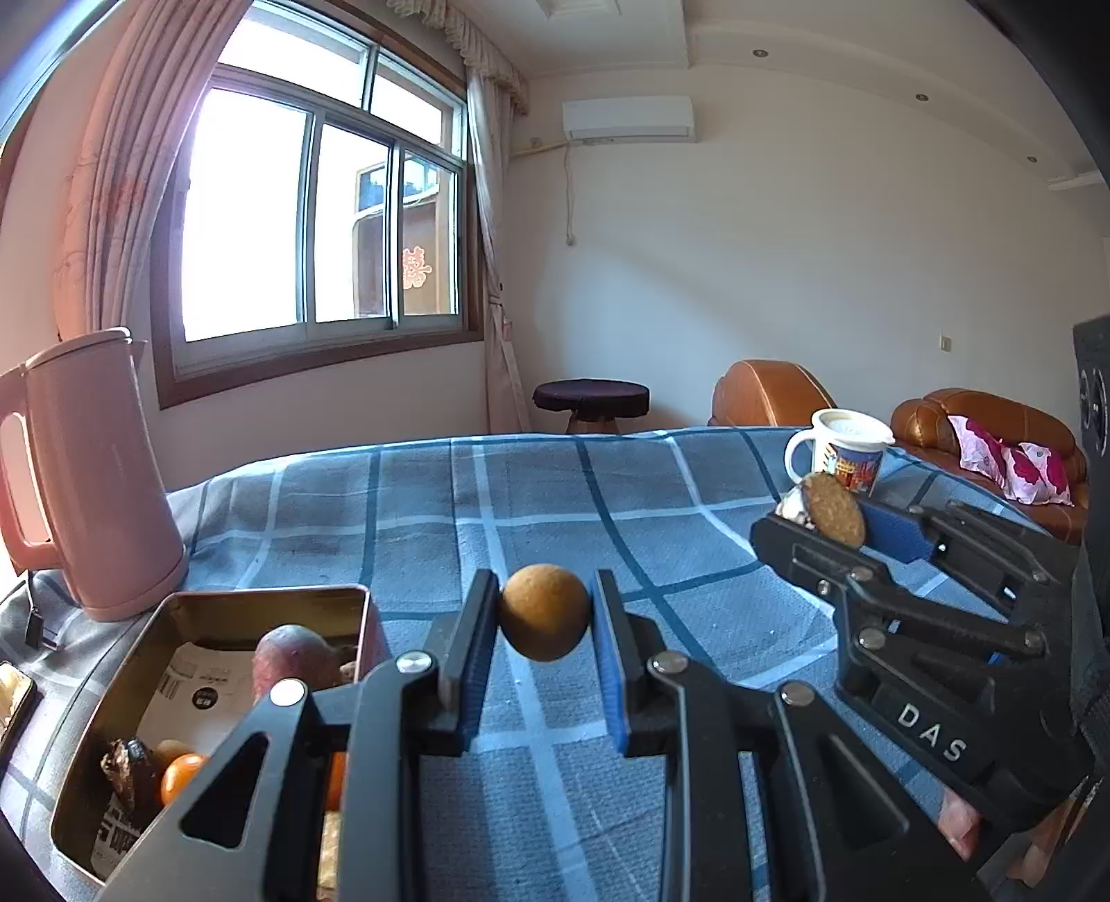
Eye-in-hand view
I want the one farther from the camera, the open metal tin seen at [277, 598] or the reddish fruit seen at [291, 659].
The open metal tin, it's more distant.
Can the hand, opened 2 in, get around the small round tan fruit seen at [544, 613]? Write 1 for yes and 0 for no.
1
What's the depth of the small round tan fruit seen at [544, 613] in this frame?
The depth is 0.104 m.
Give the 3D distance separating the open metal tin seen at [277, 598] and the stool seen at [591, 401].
Roughly 1.930 m in a straight line.
